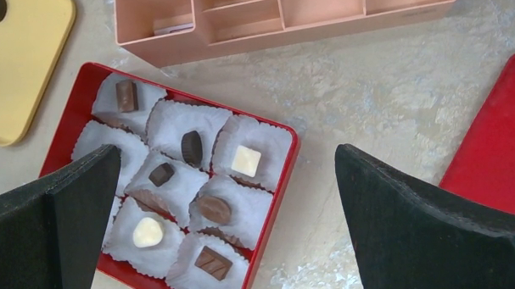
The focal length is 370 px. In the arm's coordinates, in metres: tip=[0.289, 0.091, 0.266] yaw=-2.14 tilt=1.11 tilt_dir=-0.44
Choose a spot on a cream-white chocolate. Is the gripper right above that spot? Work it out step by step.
Cream-white chocolate: at (246, 158)
Going straight down, the gripper lands at: (283, 172)
Offset right in the picture ≈ -0.041 m
Offset up in the picture ≈ 0.016 m
Picture right, in the arm's axes = (cos(yaw), sin(yaw)) = (cos(-2.14), sin(-2.14)) = (-0.539, -0.842)
Picture up, in the arm's axes = (-sin(yaw), cos(yaw)) = (0.842, -0.539)
Move = offset right × picture right + offset up × picture up = -0.041 × (-0.539, -0.842) + 0.016 × (0.842, -0.539) = (0.036, 0.026) m
New position = tip + move = (0.289, 0.091) + (0.036, 0.026) = (0.325, 0.117) m
Distance to move = √(0.036² + 0.026²) = 0.044 m
Lined up (within 0.02 m)? 0.044 ≥ 0.02, so no
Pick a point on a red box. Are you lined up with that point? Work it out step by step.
Red box: at (76, 115)
Going straight down, the gripper lands at: (283, 172)
Offset right in the picture ≈ -0.234 m
Offset up in the picture ≈ 0.067 m
Picture right, in the arm's axes = (cos(yaw), sin(yaw)) = (cos(-2.14), sin(-2.14)) = (-0.539, -0.842)
Picture up, in the arm's axes = (-sin(yaw), cos(yaw)) = (0.842, -0.539)
Move = offset right × picture right + offset up × picture up = -0.234 × (-0.539, -0.842) + 0.067 × (0.842, -0.539) = (0.183, 0.161) m
New position = tip + move = (0.289, 0.091) + (0.183, 0.161) = (0.472, 0.252) m
Distance to move = √(0.183² + 0.161²) = 0.244 m
Lined up (within 0.02 m)? 0.244 ≥ 0.02, so no
